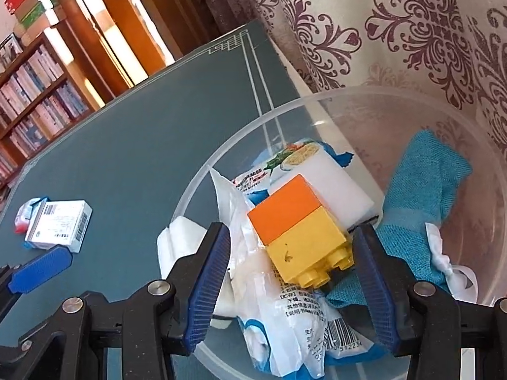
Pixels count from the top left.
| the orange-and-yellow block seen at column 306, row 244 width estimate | 3.1 centimeters |
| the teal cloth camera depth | 14.9 centimeters |
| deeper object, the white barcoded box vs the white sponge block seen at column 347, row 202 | The white barcoded box |
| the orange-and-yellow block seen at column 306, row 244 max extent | 4.5 centimeters |
